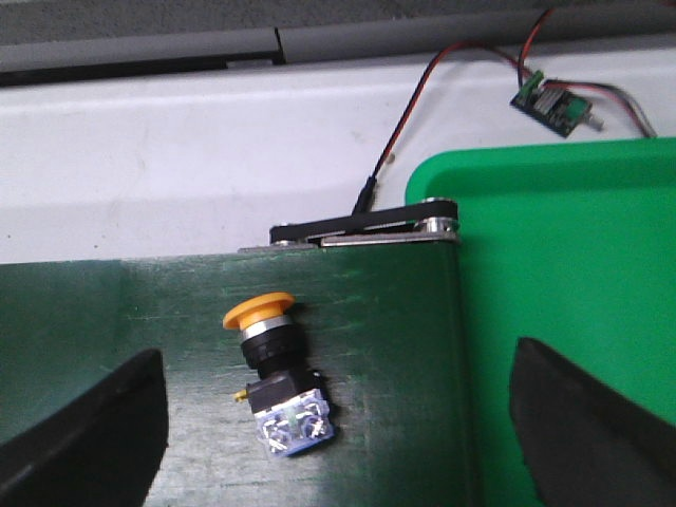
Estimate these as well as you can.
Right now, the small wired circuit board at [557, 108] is thirty-four centimetres from the gripper tips.
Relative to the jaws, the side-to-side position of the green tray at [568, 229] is fifteen centimetres right.
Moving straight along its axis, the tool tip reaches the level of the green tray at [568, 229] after twenty-four centimetres.
